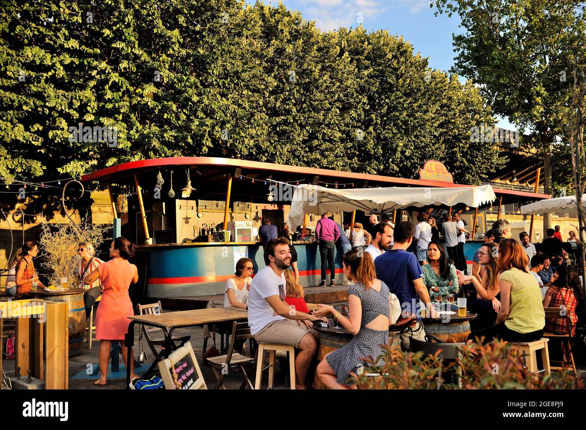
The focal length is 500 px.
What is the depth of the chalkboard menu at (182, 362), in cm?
267.8
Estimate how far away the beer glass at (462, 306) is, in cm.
519.9
